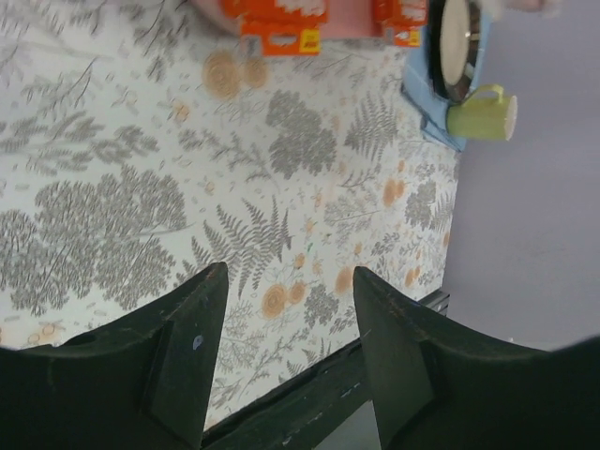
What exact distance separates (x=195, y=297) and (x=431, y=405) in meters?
0.066

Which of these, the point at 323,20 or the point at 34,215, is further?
the point at 323,20

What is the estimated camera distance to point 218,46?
0.302m

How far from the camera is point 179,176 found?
0.968ft

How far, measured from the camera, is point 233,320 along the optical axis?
0.370 metres

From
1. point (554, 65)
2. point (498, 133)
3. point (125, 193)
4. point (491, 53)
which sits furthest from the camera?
point (491, 53)

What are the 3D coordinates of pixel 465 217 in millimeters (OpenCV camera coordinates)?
(430, -28, 911)

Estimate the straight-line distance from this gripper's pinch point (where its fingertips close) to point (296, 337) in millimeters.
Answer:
333

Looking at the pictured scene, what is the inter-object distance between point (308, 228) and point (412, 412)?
1.206ft

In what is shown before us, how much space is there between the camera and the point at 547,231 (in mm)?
810

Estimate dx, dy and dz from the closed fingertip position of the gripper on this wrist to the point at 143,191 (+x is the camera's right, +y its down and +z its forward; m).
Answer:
(-0.110, -0.045, 0.124)

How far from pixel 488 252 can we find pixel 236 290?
74.8 centimetres

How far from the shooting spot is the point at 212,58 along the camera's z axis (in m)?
0.300

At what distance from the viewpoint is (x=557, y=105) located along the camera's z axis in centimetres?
78.1

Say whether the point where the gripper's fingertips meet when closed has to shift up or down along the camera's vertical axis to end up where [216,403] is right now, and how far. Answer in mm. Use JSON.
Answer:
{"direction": "down", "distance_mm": 159}

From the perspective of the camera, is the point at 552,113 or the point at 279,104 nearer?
the point at 279,104

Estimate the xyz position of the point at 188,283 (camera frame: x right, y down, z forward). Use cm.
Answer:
(-3.4, 1.8, 11.9)

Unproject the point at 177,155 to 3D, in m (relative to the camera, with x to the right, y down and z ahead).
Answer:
(-0.091, -0.058, 0.290)

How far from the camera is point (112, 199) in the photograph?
0.256 meters

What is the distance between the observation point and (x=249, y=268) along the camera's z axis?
375 millimetres

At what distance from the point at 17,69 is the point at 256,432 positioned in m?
0.417

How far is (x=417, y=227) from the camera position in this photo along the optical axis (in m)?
0.720

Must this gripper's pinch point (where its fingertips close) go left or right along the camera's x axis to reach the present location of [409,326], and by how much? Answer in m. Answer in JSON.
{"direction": "right", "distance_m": 0.028}

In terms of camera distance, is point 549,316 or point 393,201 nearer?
point 393,201

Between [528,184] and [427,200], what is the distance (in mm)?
281

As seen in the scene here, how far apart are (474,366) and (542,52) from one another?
99.2cm

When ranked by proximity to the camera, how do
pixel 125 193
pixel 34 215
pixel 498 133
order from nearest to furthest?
1. pixel 34 215
2. pixel 125 193
3. pixel 498 133
